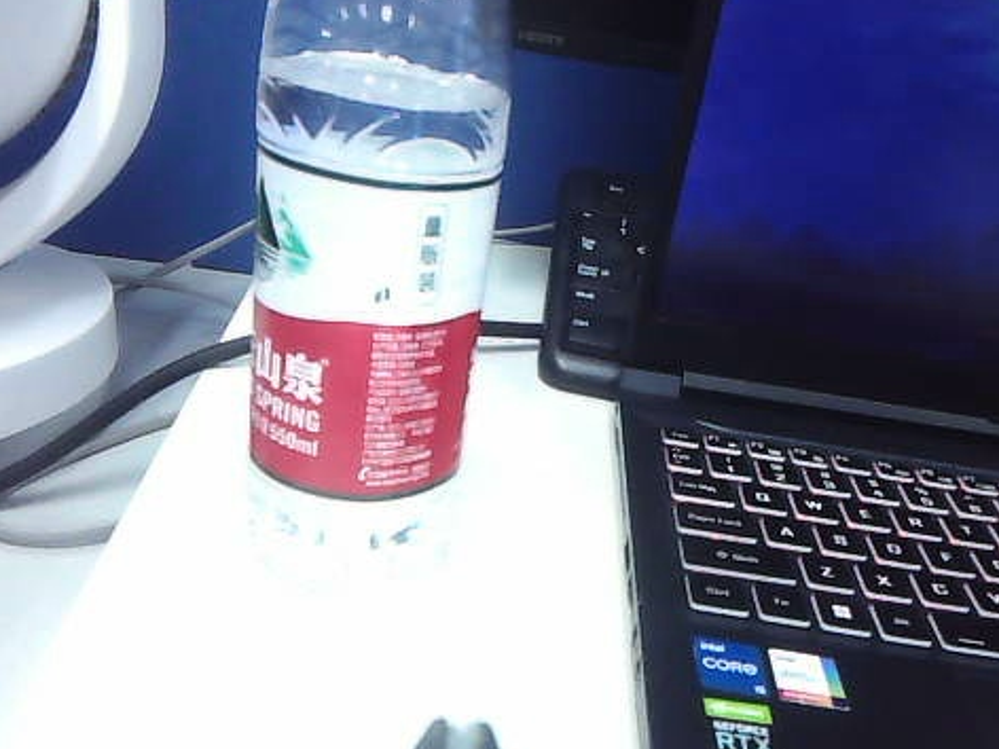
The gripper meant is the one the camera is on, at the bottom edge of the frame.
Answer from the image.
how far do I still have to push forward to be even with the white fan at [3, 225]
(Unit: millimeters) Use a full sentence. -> Depth-wise, along the approach, the white fan at [3, 225] lies in front of the fingers by 313 millimetres.
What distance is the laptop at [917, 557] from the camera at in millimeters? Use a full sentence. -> The camera is separated from the laptop at [917, 557] by 317 millimetres.
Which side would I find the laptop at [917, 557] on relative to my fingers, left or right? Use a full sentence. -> With respect to the fingers, the laptop at [917, 557] is located on the right.
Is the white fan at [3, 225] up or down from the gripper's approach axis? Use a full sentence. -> For pointing at the white fan at [3, 225], the required vertical shift in the gripper's frame is down.
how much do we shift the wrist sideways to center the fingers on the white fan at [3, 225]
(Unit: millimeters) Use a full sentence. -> The left/right displacement of the white fan at [3, 225] relative to the tool tip is 225 millimetres to the left.
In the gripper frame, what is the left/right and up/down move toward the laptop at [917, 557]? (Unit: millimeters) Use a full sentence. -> In the gripper frame, pointing the fingers straight at the laptop at [917, 557] calls for a shift of 127 millimetres to the right and 136 millimetres down.
